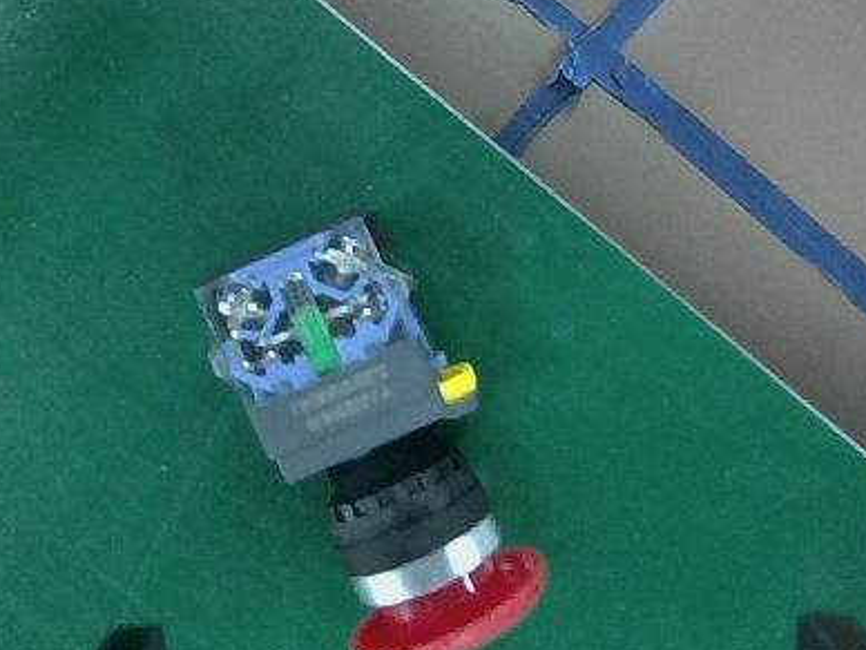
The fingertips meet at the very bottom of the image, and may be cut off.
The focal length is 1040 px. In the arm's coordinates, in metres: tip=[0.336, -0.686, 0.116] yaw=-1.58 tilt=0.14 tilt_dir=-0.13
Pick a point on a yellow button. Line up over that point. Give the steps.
Yellow button: at (460, 378)
Where the gripper would land: (465, 610)
Offset right in the picture ≈ 0.002 m
Offset up in the picture ≈ 0.038 m
Picture right, in the arm's axes = (cos(yaw), sin(yaw)) = (cos(-1.58), sin(-1.58)) = (-0.009, -1.000)
Picture up, in the arm's axes = (-sin(yaw), cos(yaw)) = (1.000, -0.009)
Move = offset right · picture right + offset up · picture up = 0.002 · (-0.009, -1.000) + 0.038 · (1.000, -0.009) = (0.038, -0.002) m
New position = tip + move = (0.336, -0.686) + (0.038, -0.002) = (0.374, -0.688) m
Length of the move = √(0.038² + (-0.002)²) = 0.038 m
Lined up before the move (within 0.02 m)? 0.038 ≥ 0.02, so no
